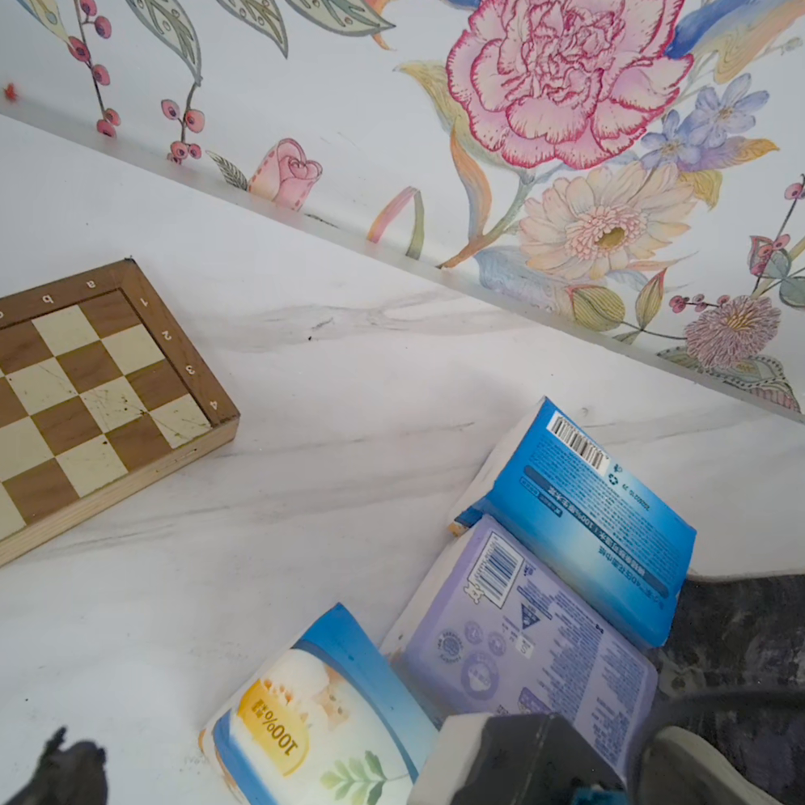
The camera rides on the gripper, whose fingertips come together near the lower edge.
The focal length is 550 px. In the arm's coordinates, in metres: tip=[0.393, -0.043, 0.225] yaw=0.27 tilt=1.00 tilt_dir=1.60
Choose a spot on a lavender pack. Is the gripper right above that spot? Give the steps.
Lavender pack: pixel (533, 639)
Spot straight below the gripper: (260, 776)
Error right in the image: about 0.146 m
Error up in the image: about 0.061 m
Image right, in the arm's axes = (cos(yaw), sin(yaw)) = (cos(0.27), sin(0.27)) = (0.964, 0.267)
Image up, in the arm's axes = (-sin(yaw), cos(yaw)) = (-0.267, 0.964)
Move = error right * image right + error up * image up = 0.146 * (0.964, 0.267) + 0.061 * (-0.267, 0.964) = (0.124, 0.098) m
Goal = tip + move = (0.393, -0.043) + (0.124, 0.098) = (0.517, 0.055) m
Length of the move = sqrt(0.124^2 + 0.098^2) = 0.158 m
Lined up (within 0.02 m)? 0.158 >= 0.02, so no
